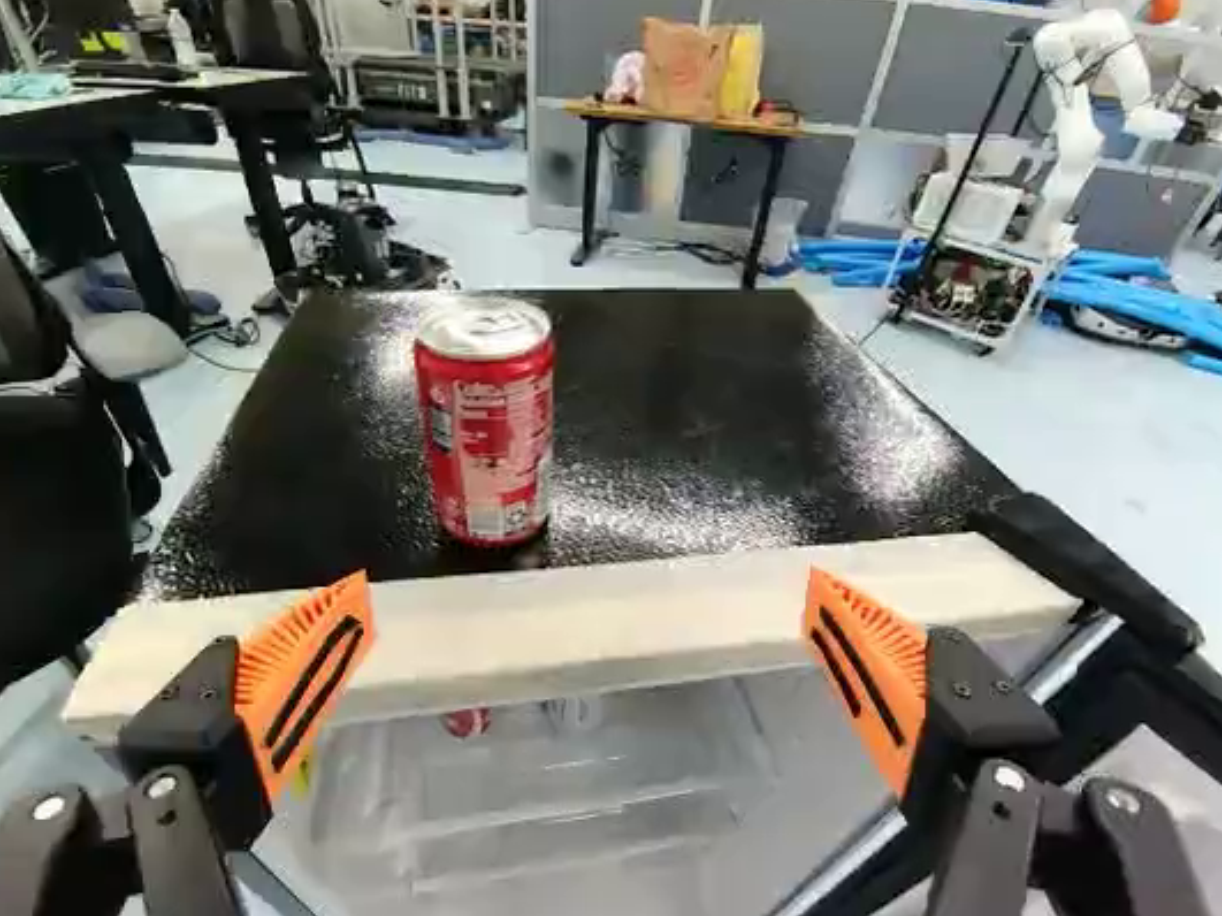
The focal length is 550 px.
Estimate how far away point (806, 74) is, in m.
2.605
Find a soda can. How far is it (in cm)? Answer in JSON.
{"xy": [489, 420], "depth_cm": 21.9}
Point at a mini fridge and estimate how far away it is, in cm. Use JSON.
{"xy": [728, 420], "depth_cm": 36.8}
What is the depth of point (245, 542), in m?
0.259
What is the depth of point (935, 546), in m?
0.283
